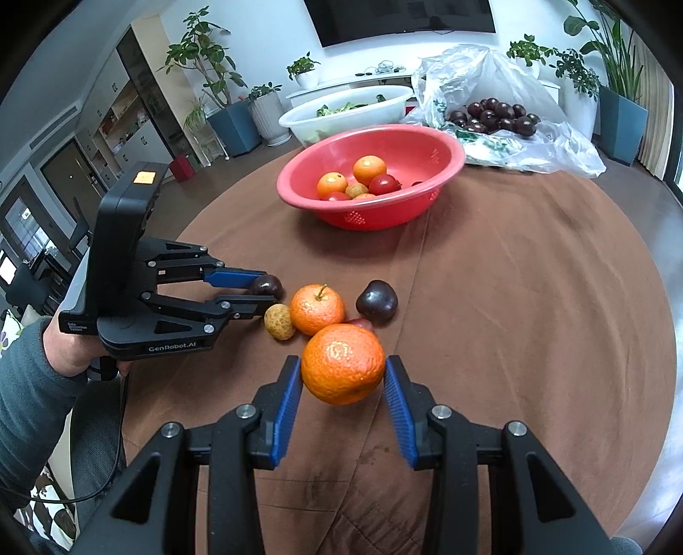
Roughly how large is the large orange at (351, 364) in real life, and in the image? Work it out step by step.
Real size ≈ 3.8 cm
Opposite edges: (301, 364), (384, 364)
Size in the image = 384 - 301 = 83 px
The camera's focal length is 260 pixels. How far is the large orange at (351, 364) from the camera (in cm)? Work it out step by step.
Distance from the camera = focal length × real size / size in the image = 260 × 3.8 / 83 = 11.9 cm
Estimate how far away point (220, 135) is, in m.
2.01
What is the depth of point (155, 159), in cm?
251.8
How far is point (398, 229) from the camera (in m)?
0.24
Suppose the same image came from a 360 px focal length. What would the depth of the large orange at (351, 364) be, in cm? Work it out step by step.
Distance from the camera = focal length × real size / size in the image = 360 × 3.8 / 83 = 16.5 cm
